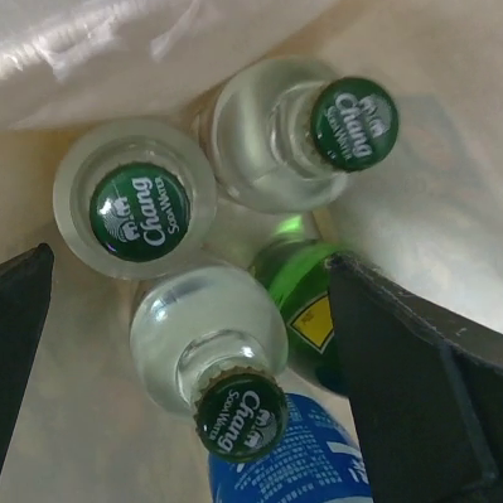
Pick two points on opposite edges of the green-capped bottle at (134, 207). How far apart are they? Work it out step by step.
True size ≈ 5.3 cm
Endpoints: (134, 119), (134, 279)
Size in the image = 279 - 119 = 160 px
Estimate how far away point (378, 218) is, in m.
0.246
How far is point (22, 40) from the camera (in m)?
0.081
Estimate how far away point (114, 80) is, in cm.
12.0
